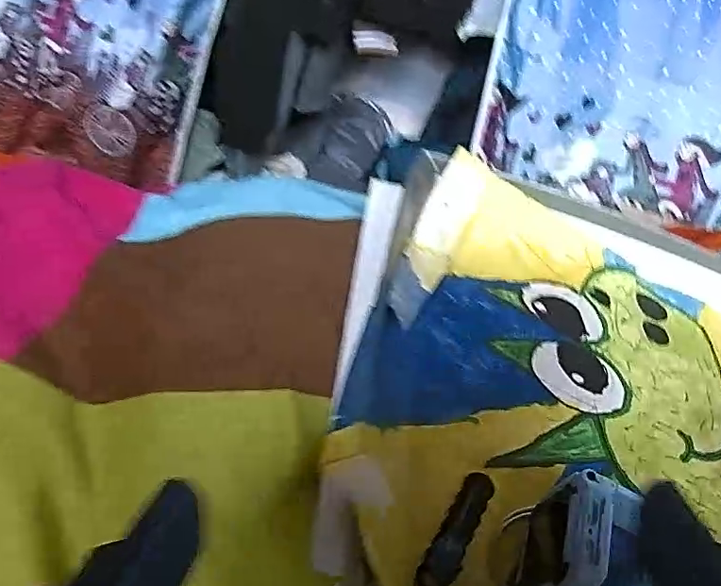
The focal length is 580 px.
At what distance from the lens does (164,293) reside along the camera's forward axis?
1.040 ft

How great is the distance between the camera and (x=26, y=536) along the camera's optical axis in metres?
0.189

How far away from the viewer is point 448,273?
30.6cm

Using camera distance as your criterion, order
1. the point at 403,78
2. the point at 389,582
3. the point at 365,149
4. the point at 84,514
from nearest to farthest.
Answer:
the point at 389,582 → the point at 84,514 → the point at 403,78 → the point at 365,149

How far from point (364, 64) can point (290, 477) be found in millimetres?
890

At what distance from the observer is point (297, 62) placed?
88.1cm

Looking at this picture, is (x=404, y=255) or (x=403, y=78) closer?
(x=404, y=255)

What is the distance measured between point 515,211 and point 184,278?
19.7cm

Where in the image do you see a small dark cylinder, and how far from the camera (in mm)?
(456, 532), 201 mm

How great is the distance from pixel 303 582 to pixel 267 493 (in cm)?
3.8

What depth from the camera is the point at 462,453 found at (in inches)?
9.04

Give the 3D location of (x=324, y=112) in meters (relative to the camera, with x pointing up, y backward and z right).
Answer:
(0.333, -1.034, -0.071)

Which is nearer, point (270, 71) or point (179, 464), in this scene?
point (179, 464)

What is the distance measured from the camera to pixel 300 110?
97.3cm

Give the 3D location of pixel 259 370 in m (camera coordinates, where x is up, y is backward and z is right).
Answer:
(-0.035, -0.261, -0.046)

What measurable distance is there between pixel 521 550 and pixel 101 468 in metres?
0.180

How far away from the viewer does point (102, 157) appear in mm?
889

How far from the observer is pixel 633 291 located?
1.098 feet
